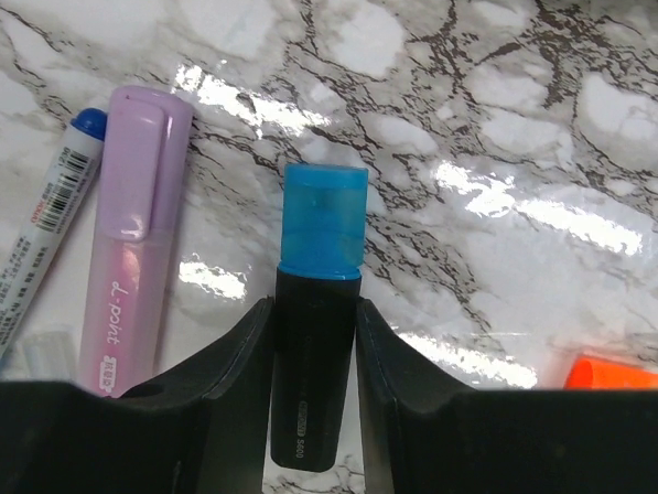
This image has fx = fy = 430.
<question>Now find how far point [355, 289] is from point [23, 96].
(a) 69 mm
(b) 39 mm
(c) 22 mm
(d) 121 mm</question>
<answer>(d)</answer>
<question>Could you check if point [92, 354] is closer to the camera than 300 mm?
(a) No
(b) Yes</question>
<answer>(b)</answer>
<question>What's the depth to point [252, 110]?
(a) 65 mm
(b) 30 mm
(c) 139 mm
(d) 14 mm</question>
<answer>(c)</answer>
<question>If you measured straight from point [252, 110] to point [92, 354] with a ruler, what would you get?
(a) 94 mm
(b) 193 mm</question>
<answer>(a)</answer>
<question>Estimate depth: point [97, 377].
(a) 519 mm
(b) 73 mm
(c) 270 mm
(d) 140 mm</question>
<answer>(d)</answer>
